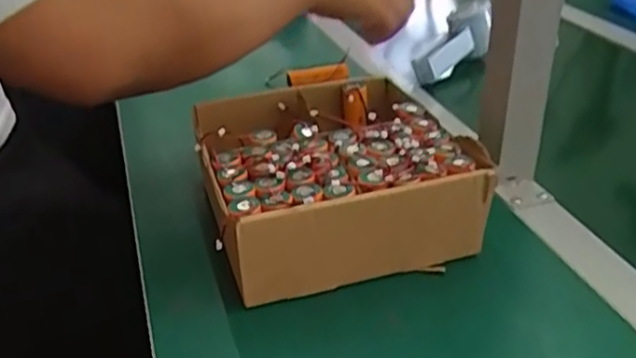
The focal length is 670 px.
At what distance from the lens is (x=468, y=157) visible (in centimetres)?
47.3

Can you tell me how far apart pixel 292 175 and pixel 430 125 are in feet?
0.416

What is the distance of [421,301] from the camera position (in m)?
0.447

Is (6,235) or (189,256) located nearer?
(189,256)

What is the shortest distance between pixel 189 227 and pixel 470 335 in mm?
247

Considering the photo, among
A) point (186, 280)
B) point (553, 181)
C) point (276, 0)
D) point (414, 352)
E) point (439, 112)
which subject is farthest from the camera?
point (553, 181)

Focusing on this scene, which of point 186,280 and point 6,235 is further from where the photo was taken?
point 6,235

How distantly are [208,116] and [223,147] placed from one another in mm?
68

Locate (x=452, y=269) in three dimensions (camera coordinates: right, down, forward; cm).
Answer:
(9.6, 6.5, 47.9)

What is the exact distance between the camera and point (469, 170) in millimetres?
454

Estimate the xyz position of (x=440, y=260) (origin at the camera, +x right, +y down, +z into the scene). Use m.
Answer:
(0.088, 0.058, 0.480)

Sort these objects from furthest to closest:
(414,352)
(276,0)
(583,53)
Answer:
1. (583,53)
2. (276,0)
3. (414,352)

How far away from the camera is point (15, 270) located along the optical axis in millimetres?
663

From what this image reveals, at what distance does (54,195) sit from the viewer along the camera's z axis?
66.5cm

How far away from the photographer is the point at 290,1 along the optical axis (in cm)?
62.6

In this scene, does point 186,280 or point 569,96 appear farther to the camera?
point 569,96

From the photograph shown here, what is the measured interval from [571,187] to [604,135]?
0.172 m

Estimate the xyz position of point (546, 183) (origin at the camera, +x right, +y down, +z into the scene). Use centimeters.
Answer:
(50.9, 0.9, 148.9)

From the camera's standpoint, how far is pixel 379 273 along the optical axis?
18.51 inches

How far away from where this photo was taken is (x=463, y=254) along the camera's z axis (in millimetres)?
483

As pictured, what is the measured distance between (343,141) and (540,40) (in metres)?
0.166

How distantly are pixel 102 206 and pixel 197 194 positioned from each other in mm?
153

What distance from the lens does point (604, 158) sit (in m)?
1.348
